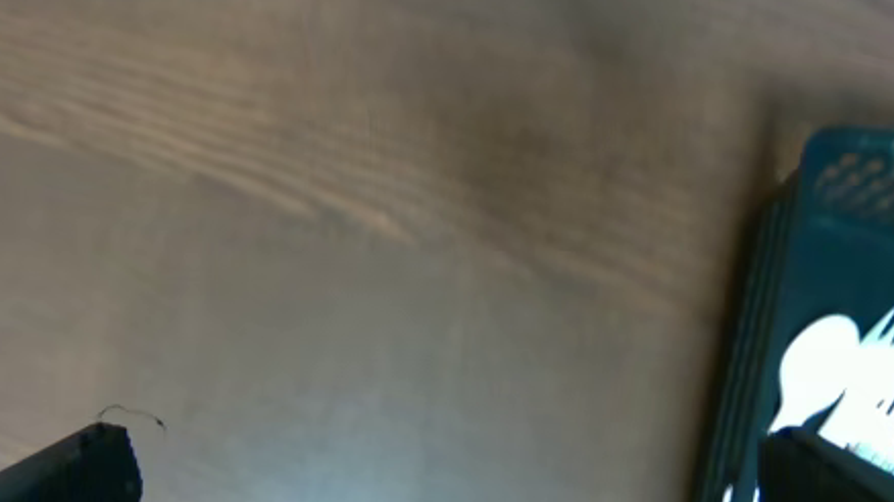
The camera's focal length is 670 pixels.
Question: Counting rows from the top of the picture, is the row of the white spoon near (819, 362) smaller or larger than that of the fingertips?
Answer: The row number is smaller for the white spoon near (819, 362).

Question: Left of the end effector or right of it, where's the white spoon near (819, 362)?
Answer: I'd say right.

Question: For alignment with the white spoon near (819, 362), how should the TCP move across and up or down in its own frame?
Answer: It's 20.6 cm to the right and 14.8 cm down in the gripper's frame.

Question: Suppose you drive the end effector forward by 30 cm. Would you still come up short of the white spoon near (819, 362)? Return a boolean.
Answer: False

